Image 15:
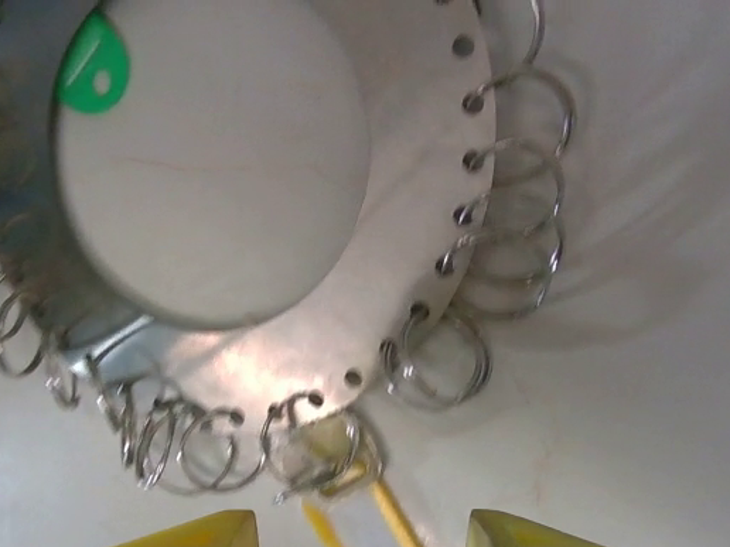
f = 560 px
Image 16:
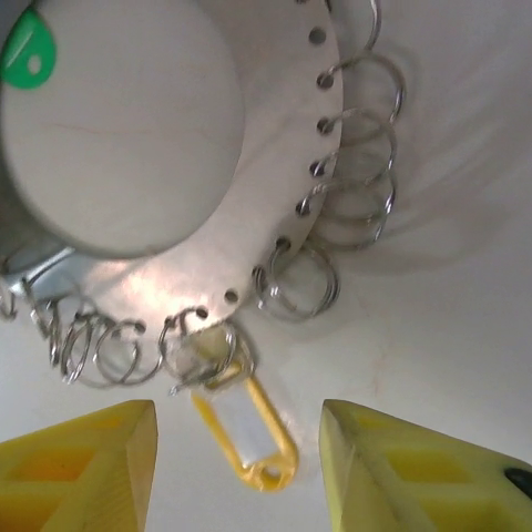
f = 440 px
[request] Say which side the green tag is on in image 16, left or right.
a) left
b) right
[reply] a
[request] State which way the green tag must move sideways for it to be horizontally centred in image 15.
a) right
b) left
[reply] a
